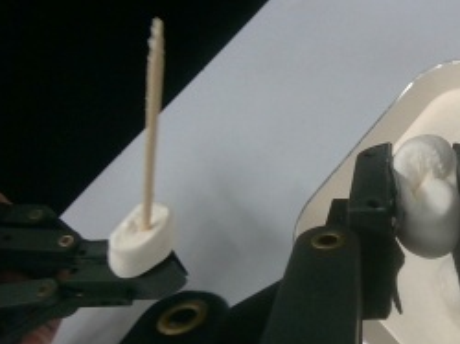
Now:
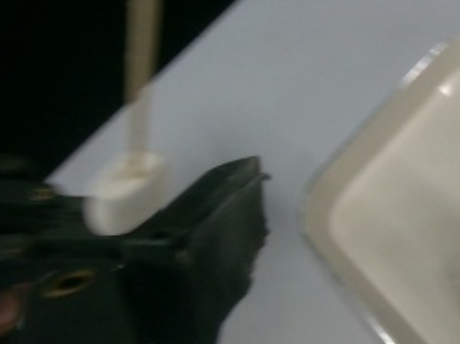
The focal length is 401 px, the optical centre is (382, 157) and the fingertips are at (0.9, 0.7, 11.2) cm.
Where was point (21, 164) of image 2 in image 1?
[42, 214]
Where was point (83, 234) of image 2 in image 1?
[105, 276]
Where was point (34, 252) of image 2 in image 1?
[63, 293]
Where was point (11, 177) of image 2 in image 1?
[36, 226]
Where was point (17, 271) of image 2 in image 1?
[49, 310]
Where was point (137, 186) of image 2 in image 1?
[147, 238]
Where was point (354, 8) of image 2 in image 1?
[344, 40]
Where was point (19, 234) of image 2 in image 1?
[48, 278]
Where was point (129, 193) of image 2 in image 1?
[141, 244]
